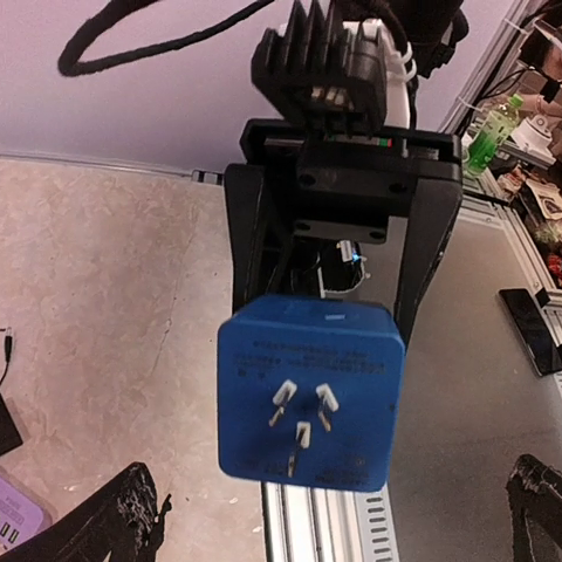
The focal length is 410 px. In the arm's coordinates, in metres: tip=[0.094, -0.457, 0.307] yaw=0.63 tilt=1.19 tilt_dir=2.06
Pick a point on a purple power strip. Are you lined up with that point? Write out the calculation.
Purple power strip: at (13, 514)
Where the gripper would land if lowered vertically: (220, 547)
Error right in the image: about -0.181 m
Error up in the image: about -0.013 m (as if seen from straight overhead; perspective puts the point's pixel above the landing spot)
Image right, in the arm's axes = (cos(yaw), sin(yaw)) = (cos(0.63), sin(0.63)) = (0.808, 0.589)
Image up, in the arm's axes = (-sin(yaw), cos(yaw)) = (-0.589, 0.808)
Move = error right * image right + error up * image up = -0.181 * (0.808, 0.589) + (-0.013) * (-0.589, 0.808) = (-0.139, -0.117) m
Goal = tip + move = (0.094, -0.457) + (-0.139, -0.117) = (-0.045, -0.574) m
Distance to move = sqrt((-0.139)^2 + (-0.117)^2) = 0.182 m
Lined up (within 0.02 m)? 0.182 >= 0.02, so no
